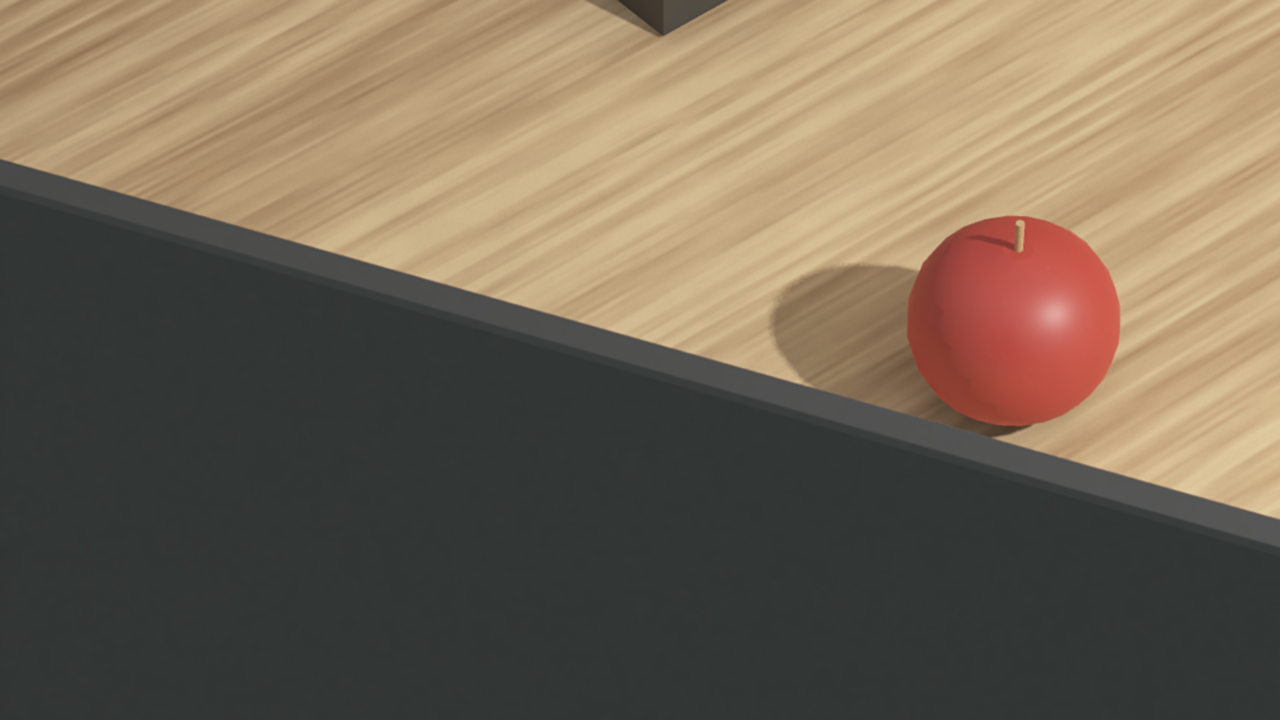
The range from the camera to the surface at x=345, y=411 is 90.3 centimeters.
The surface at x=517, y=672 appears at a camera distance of 93.4 centimeters.
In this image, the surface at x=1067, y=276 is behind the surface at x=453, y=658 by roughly 52.3 centimeters.
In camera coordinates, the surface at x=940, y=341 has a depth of 146.4 centimeters.
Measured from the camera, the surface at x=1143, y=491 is 84.7 centimeters away.
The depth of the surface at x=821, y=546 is 87.9 centimeters.
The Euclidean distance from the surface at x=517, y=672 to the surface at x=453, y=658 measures 1.3 centimeters.
